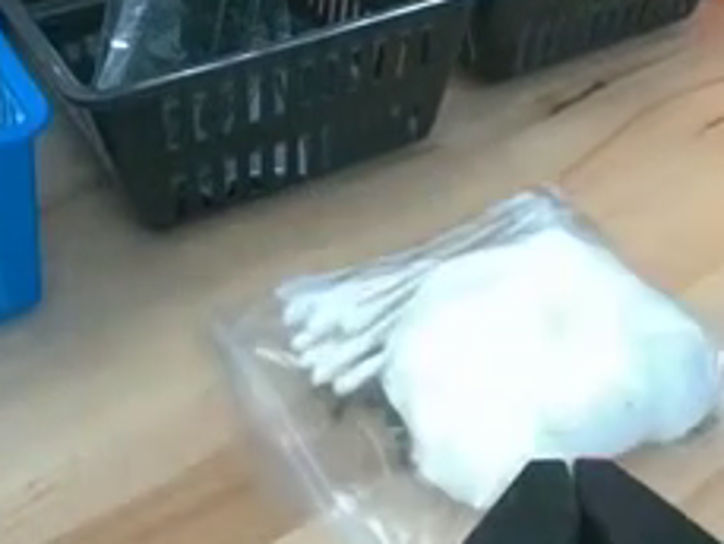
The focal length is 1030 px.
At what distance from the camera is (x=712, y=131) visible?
1.019 feet

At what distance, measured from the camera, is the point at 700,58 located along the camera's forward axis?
341 millimetres

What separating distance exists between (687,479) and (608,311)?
0.041 metres

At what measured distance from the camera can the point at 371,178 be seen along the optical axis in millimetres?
298

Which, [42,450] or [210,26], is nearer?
[42,450]

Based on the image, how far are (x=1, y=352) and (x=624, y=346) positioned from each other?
0.476ft

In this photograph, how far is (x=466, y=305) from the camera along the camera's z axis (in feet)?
0.758

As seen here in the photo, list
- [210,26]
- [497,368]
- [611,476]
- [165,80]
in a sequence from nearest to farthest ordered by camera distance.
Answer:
[611,476] < [497,368] < [165,80] < [210,26]

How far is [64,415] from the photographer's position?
237 mm

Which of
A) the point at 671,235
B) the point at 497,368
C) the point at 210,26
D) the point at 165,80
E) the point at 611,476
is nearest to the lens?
the point at 611,476

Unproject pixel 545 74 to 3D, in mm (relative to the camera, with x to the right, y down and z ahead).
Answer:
(61, -65, 335)

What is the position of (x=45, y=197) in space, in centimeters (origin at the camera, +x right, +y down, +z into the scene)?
(-8.6, -2.0, 29.7)

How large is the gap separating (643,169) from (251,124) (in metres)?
0.115

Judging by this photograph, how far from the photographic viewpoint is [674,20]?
0.347m

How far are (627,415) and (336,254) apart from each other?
9.5 centimetres

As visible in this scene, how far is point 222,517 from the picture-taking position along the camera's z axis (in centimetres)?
21.5

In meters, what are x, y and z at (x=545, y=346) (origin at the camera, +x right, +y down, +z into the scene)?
(0.040, 0.016, 0.218)

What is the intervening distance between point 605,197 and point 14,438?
0.166 m

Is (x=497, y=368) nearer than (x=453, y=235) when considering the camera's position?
Yes

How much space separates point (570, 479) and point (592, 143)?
225 millimetres

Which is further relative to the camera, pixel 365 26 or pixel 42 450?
pixel 365 26

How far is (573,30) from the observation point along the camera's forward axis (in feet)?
1.054

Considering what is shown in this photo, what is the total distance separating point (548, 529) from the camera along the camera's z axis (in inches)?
3.25
